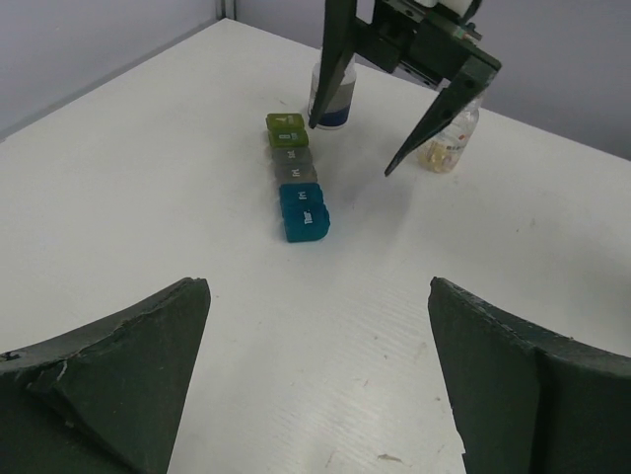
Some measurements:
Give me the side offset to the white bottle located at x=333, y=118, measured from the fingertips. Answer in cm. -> Right 1.7 cm.
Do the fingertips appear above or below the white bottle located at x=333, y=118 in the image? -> Below.
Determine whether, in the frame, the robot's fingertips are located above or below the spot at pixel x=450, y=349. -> Above.
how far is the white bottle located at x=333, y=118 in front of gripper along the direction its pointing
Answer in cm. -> About 32.6 cm.
